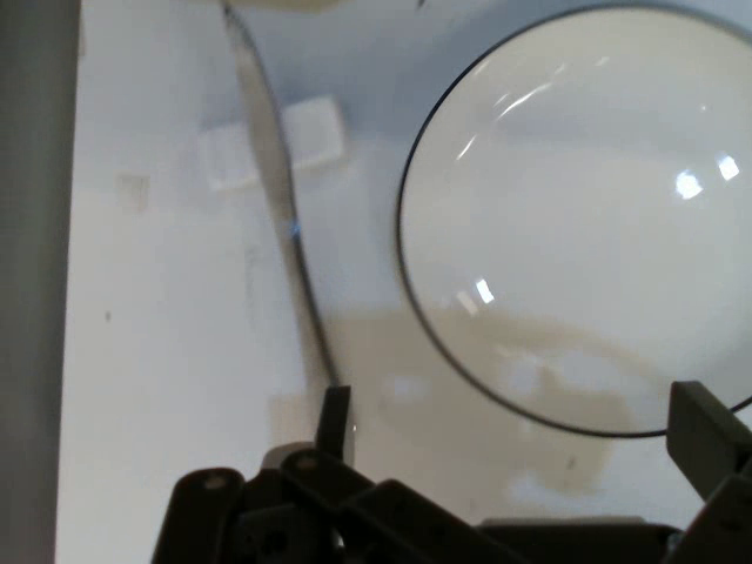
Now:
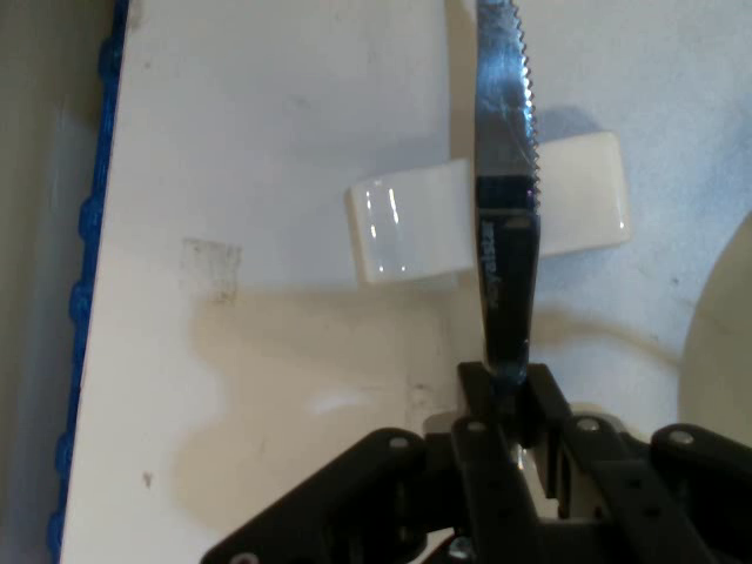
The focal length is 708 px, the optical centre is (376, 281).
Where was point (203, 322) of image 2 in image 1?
[129, 224]
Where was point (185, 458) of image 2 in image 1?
[125, 303]
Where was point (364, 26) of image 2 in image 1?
[204, 45]
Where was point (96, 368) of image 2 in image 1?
[74, 255]
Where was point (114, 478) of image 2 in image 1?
[88, 318]
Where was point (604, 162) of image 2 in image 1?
[324, 112]
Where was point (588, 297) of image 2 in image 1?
[335, 191]
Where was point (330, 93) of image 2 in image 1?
[188, 85]
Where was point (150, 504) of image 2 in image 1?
[109, 331]
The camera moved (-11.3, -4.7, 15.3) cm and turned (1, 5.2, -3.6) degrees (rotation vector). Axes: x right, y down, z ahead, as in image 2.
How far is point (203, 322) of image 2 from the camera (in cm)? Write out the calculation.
Same point in image 1: (129, 224)
Lens distortion: small
Without the rotation = (129, 224) rotated by (-1, -5.2, 3.6) degrees = (59, 217)
Disparity in x = 59 - 203 = -144 px
Pixels from centre = 59 - 376 = -317 px
Depth = (focal length * move right - pixels from centre * move ahead) / disparity = (708 * (-11.3) - (-317) * 15.3) / (-144) = (-8000.4 - (-4850.1)) / (-144) = -3150.3 / (-144) = 21.9 cm
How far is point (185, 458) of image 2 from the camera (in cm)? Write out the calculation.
Same point in image 1: (125, 303)
Lens distortion: small
Without the rotation = (125, 303) rotated by (-1, -5.2, 3.6) degrees = (49, 298)
Disparity in y = 298 - 458 = -160 px
Pixels from centre = 298 - 281 = 17 px
Depth = (focal length * move down - pixels from centre * move ahead) / disparity = (708 * (-4.7) - 17 * 15.3) / (-160) = (-3327.6 - 260.1) / (-160) = -3587.7 / (-160) = 22.4 cm
